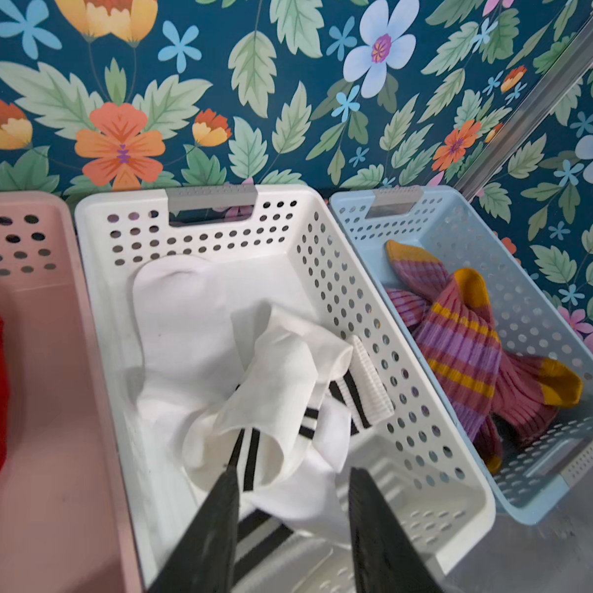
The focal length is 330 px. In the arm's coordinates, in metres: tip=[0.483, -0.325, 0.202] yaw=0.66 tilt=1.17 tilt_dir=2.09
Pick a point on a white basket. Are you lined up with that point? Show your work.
White basket: pixel (291, 260)
Going straight down, the gripper lands at: (217, 542)
Gap right in the image ~ 0.041 m
Gap up in the image ~ 0.247 m
Image right, in the arm's axes = (cos(yaw), sin(yaw)) = (cos(0.66), sin(0.66)) = (0.790, 0.613)
Image up, in the arm's axes = (-sin(yaw), cos(yaw)) = (-0.613, 0.790)
Move = gap right * image right + gap up * image up = 0.041 * (0.790, 0.613) + 0.247 * (-0.613, 0.790) = (-0.119, 0.220) m
New position = tip + move = (0.483, -0.325) + (-0.119, 0.220) = (0.364, -0.105) m
Distance to move = sqrt((-0.119)**2 + 0.220**2) = 0.250 m
Lined up (within 0.02 m)? 0.250 >= 0.02, so no
